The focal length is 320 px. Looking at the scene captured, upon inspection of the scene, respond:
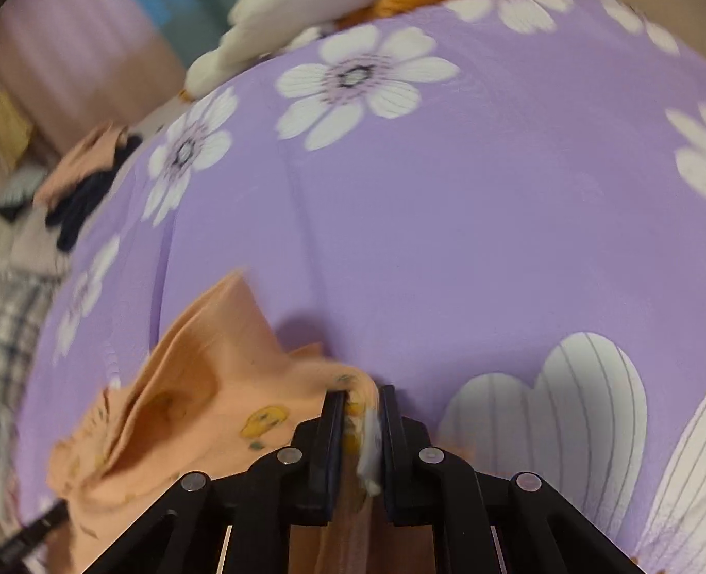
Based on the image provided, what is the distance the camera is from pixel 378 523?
8.7 centimetres

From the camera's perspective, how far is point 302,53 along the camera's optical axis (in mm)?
389

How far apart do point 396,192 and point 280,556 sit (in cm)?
20.0

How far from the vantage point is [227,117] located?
0.409 metres

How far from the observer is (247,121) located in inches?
15.24

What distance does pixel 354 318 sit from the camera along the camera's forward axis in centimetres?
15.8

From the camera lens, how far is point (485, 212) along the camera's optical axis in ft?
0.535

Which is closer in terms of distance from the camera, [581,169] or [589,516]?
[589,516]

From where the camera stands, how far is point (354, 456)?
8.7 centimetres

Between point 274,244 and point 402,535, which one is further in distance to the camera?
point 274,244

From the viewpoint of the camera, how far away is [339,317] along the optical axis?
16.2cm

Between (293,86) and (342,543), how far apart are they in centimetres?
47.1

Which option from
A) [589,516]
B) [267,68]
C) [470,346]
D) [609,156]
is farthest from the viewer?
[267,68]

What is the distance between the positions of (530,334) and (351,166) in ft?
0.615

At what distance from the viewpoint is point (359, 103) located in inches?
12.10

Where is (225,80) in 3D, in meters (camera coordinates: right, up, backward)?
(-0.311, 0.508, -0.613)

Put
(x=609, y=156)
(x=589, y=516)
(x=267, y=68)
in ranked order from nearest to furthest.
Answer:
(x=589, y=516)
(x=609, y=156)
(x=267, y=68)

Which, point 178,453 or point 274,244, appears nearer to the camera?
point 178,453

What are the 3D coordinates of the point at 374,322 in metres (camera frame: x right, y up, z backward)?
(0.010, -0.017, -0.152)

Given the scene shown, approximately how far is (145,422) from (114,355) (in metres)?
0.175

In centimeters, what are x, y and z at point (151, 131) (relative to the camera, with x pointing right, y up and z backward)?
(-58.3, 46.5, -71.1)

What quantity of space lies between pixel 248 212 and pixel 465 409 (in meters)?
0.240

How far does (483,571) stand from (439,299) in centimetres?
11.9
